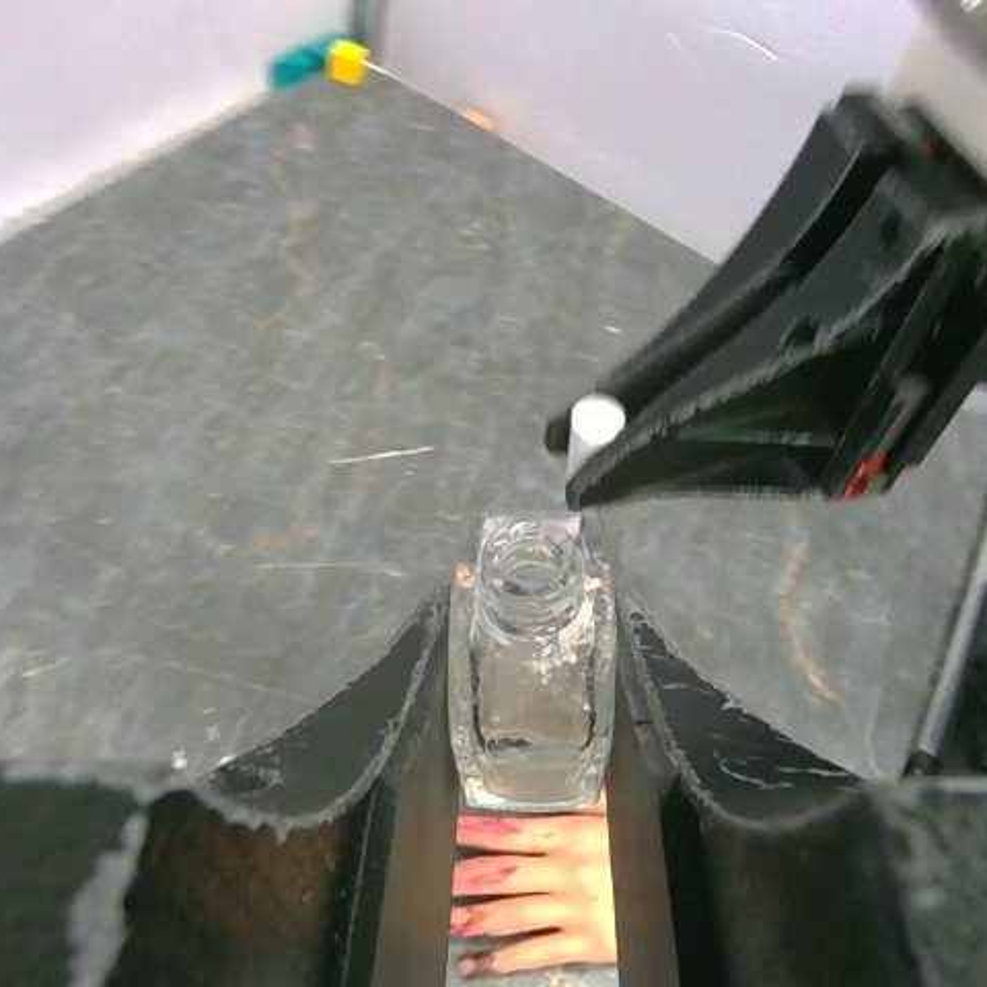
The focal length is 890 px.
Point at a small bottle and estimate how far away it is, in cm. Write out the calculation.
Pixel: (529, 605)
Edges: (532, 515), (532, 811)
Size in the image = 811 − 515 = 296 px
Actual size ≈ 4.1 cm
Distance from the camera = focal length × actual size ÷ size in the image = 890 × 4.1 ÷ 296 = 12.3 cm
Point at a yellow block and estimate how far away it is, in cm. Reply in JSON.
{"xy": [348, 56], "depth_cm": 80.8}
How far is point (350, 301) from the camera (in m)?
0.67
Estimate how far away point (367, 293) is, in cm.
67.4
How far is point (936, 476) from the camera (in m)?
0.72
